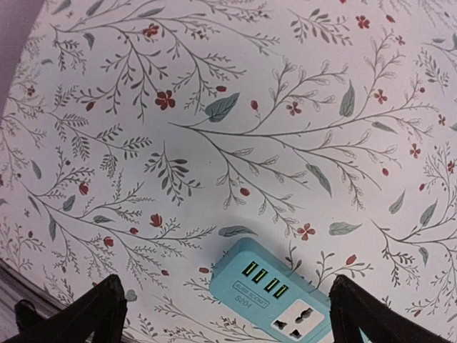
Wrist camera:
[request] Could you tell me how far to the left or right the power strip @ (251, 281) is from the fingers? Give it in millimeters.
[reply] Right by 18 mm
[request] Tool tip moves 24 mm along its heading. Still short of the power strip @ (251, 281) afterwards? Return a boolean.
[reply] True
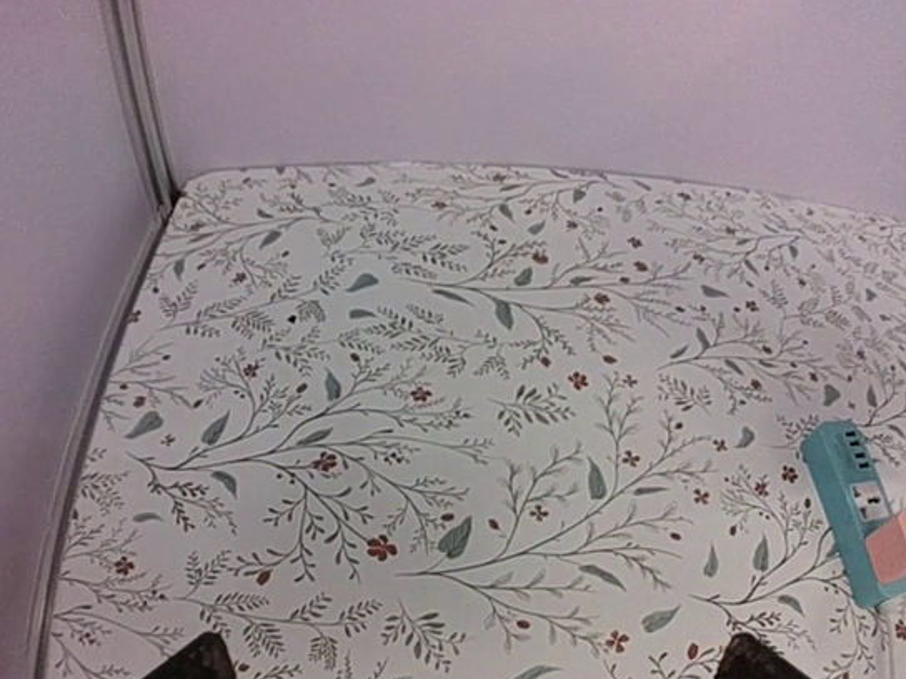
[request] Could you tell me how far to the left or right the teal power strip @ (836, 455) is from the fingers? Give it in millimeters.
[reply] Right by 295 mm
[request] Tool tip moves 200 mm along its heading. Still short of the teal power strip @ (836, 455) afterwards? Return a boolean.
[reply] True
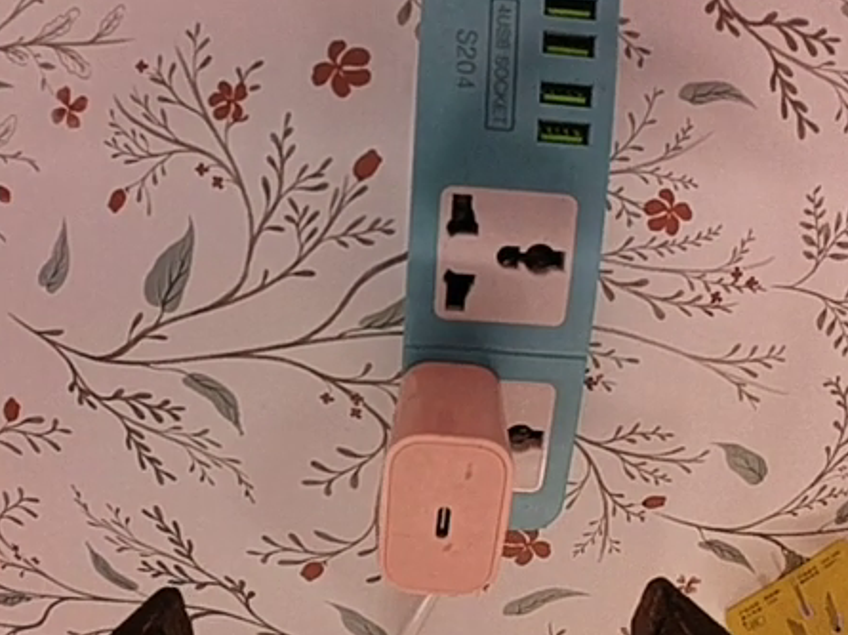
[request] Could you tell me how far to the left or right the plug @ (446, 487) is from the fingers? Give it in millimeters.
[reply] Right by 8 mm
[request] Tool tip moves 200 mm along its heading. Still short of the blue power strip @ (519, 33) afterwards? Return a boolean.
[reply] False
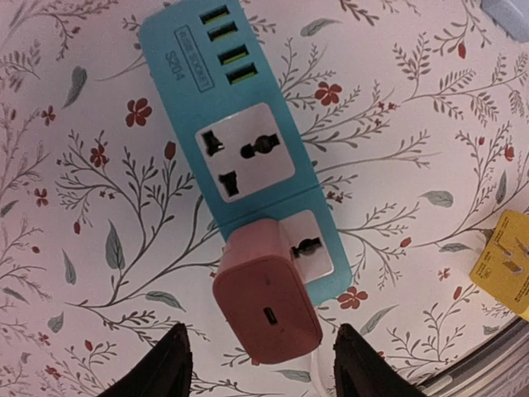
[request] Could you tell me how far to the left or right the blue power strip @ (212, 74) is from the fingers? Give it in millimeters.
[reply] Left by 22 mm
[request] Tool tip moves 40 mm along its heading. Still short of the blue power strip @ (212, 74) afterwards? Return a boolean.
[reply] True
